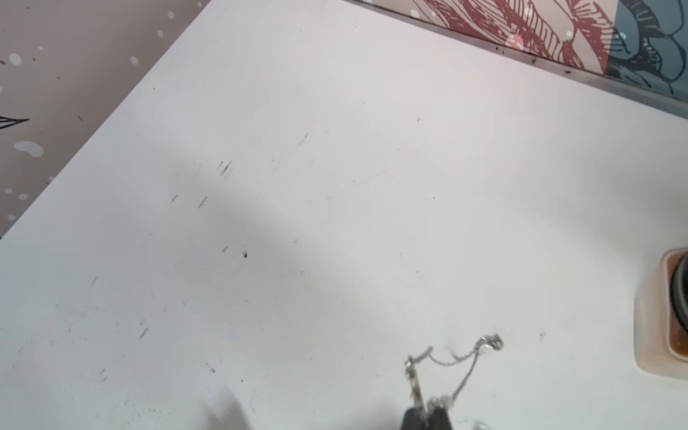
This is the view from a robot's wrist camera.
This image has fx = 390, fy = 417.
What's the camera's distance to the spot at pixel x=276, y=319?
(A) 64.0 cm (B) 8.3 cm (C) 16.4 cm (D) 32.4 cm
(D) 32.4 cm
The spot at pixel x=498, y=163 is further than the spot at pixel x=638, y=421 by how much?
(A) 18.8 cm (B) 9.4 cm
(B) 9.4 cm
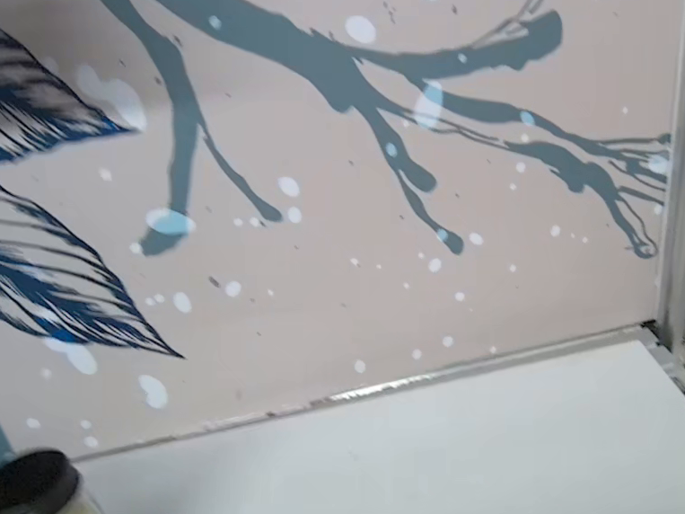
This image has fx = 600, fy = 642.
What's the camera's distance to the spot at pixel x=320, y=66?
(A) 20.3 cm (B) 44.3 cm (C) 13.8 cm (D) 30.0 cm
(B) 44.3 cm
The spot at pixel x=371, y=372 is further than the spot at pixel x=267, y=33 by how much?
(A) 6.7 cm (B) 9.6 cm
(B) 9.6 cm
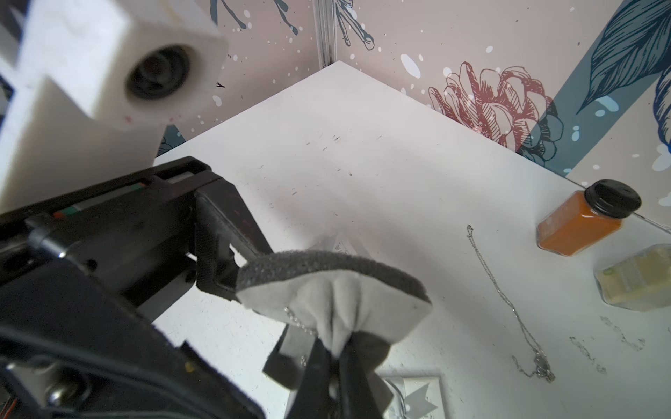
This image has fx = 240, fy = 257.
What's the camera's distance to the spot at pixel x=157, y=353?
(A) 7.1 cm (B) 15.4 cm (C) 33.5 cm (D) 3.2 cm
(A) 7.1 cm
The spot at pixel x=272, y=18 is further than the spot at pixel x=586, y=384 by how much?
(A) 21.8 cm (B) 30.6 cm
(B) 30.6 cm
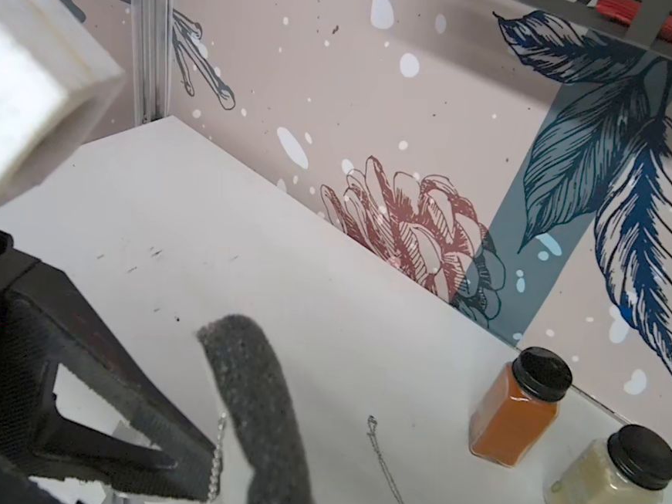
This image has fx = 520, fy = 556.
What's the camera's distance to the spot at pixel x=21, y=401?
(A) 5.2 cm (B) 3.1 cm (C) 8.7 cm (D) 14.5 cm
(D) 14.5 cm
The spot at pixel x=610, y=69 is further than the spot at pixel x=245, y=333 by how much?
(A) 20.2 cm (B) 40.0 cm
(B) 40.0 cm
